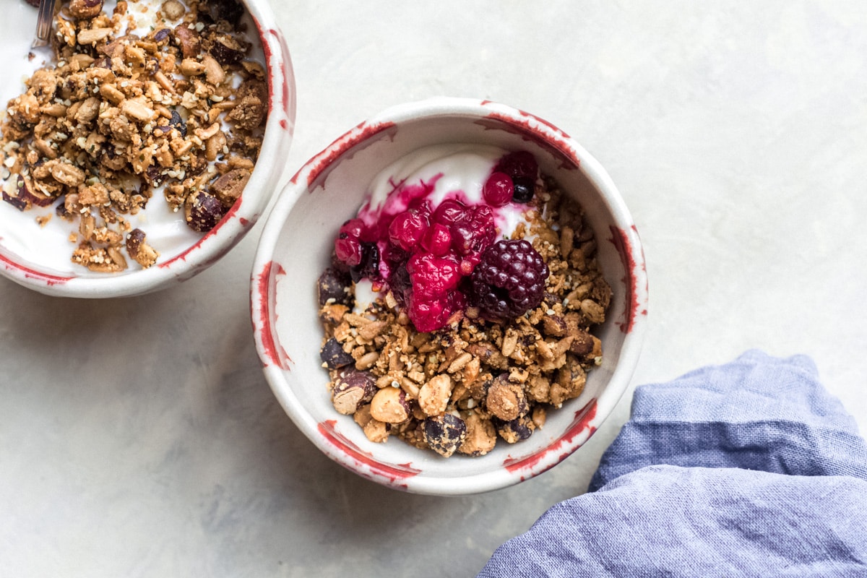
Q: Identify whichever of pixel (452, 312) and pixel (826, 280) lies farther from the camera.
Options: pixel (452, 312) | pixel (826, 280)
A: pixel (826, 280)
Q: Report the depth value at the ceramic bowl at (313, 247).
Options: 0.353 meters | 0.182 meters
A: 0.353 meters
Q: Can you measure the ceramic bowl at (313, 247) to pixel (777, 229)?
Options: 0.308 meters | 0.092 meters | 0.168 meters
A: 0.168 meters
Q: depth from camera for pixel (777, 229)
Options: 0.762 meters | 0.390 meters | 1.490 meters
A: 0.390 meters
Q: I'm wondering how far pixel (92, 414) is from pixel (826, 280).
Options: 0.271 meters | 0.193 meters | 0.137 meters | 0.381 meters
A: 0.271 meters
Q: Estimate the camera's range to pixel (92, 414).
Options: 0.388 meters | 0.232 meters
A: 0.388 meters
